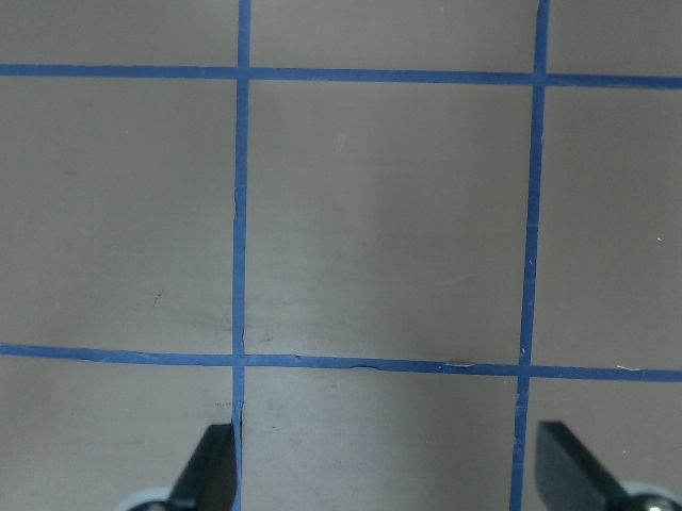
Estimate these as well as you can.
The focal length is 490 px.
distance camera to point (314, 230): 41.0 centimeters
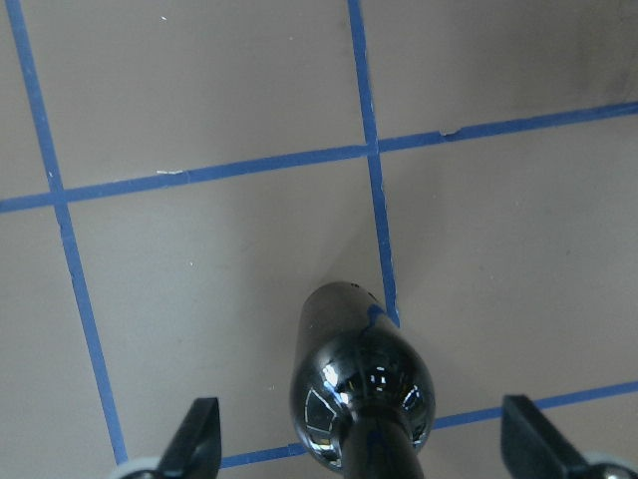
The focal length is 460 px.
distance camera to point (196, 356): 37.5 centimeters
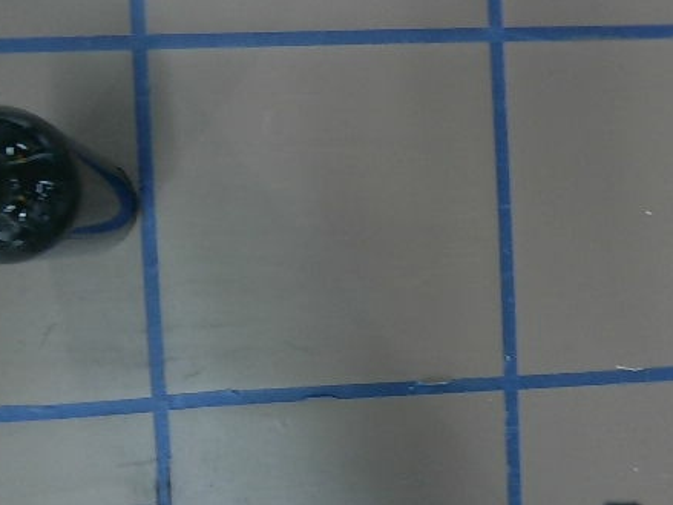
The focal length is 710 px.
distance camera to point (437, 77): 48.5 centimeters
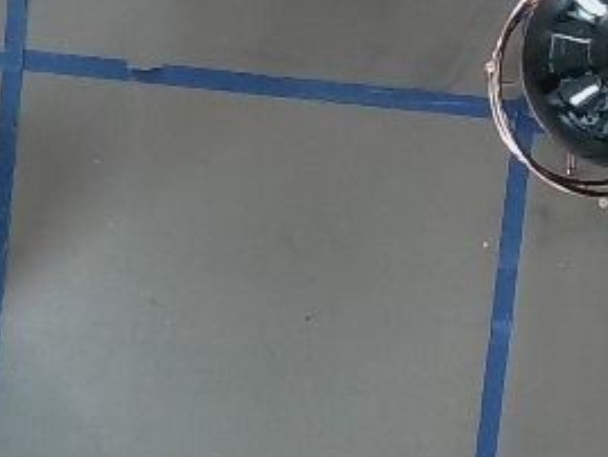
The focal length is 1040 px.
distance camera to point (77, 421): 53.9 centimeters
